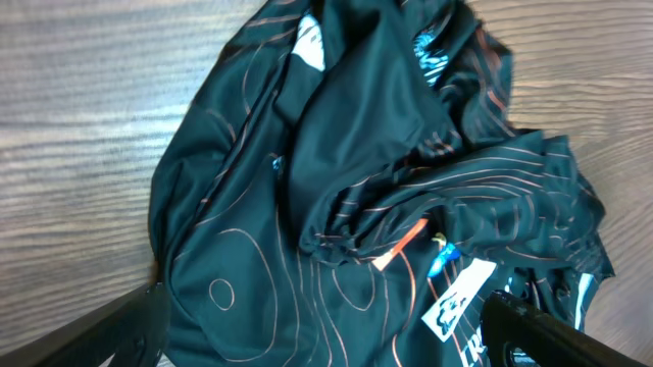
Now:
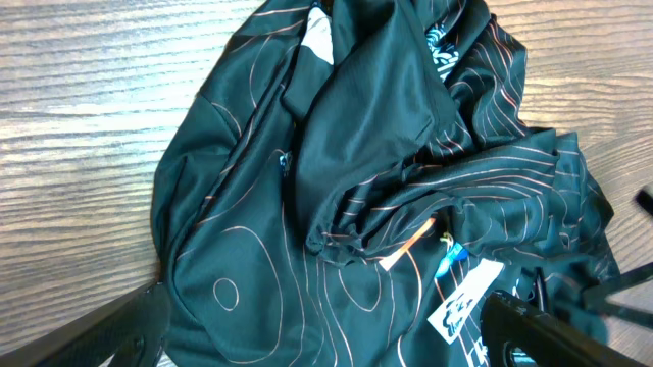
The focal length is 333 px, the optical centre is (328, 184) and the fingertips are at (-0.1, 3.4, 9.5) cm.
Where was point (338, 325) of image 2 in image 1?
[332, 324]
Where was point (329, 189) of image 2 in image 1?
[321, 191]
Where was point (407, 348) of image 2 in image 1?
[402, 346]
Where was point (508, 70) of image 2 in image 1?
[496, 74]
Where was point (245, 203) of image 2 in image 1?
[239, 206]
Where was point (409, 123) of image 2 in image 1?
[399, 127]
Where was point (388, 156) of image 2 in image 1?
[379, 159]
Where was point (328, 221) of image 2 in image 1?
[321, 223]
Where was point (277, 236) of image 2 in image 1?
[271, 237]
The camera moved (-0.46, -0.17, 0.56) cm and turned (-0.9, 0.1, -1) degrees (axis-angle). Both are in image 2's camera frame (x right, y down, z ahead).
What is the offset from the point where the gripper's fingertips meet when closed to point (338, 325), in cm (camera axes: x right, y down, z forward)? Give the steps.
Match in image 1: (332, 324)
Lens distortion: small
Without the rotation = (332, 324) rotated by (0.9, -0.1, 1) degrees = (329, 318)
Shift in x = 329 - 338 = -9 px, too small to triangulate
Depth by eye ≈ 19.0 cm
Right of the camera = (x - centre x) * depth / focal length = (338 - 328) * 19.0 / 333 = 0.6 cm
Down from the camera = (y - centre y) * depth / focal length = (325 - 184) * 19.0 / 333 = 8.0 cm
Offset = (right, down, depth) - fingertips = (0.6, 8.0, 19.0) - (-0.1, 3.4, 9.5) = (0.7, 4.6, 9.5) cm
Between the fingers? no
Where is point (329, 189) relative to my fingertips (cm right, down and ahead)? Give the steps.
Match in image 1: (321, 191)
Lens distortion: small
Without the rotation = (321, 191) rotated by (0.9, -0.1, 1) degrees = (320, 186)
Shift in x = 320 - 329 = -9 px, too small to triangulate
Depth by eye ≈ 18.0 cm
Right of the camera = (x - centre x) * depth / focal length = (329 - 328) * 18.0 / 333 = 0.1 cm
Down from the camera = (y - centre y) * depth / focal length = (189 - 184) * 18.0 / 333 = 0.3 cm
Offset = (right, down, depth) - fingertips = (0.1, 0.3, 18.0) - (-0.1, 3.4, 9.5) = (0.2, -3.1, 8.5) cm
Between the fingers? no
